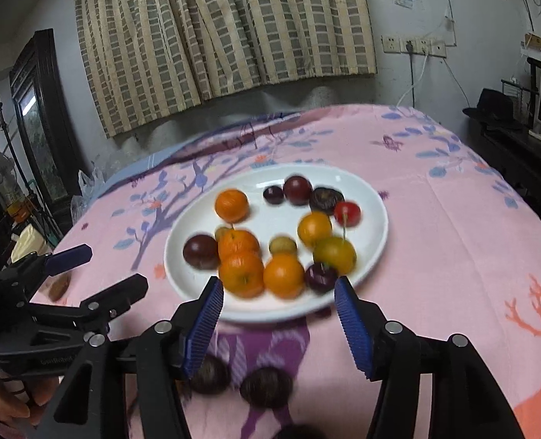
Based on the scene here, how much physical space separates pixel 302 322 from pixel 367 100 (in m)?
1.069

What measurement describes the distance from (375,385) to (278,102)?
3.622 feet

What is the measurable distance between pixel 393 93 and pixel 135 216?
1.120 metres

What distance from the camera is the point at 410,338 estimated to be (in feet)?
0.209

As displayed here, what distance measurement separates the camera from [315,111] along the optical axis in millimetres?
565

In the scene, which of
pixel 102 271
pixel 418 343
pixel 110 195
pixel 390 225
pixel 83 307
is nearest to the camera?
pixel 418 343

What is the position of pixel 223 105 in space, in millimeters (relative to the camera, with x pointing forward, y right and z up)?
(1043, -232, 551)

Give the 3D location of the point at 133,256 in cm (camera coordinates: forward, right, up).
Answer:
(32.1, -21.1, -5.7)

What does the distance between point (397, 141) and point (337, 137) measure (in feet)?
0.441

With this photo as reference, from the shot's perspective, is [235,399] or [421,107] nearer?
[235,399]

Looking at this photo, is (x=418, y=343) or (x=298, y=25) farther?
(x=298, y=25)

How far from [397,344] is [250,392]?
11.9 centimetres

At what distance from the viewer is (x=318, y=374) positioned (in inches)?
5.97

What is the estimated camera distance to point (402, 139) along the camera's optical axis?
430 millimetres

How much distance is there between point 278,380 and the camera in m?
0.140

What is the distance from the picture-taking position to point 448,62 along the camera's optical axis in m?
0.714

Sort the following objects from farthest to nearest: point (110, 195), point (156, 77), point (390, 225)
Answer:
point (156, 77) > point (110, 195) > point (390, 225)

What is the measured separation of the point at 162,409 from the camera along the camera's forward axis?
0.041 metres

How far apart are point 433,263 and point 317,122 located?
0.482 meters

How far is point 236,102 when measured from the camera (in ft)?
3.384

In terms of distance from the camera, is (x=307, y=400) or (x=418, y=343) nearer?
(x=418, y=343)

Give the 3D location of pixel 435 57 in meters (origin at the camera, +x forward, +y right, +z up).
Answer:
(0.723, 0.766, 0.773)

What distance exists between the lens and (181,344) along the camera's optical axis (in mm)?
69
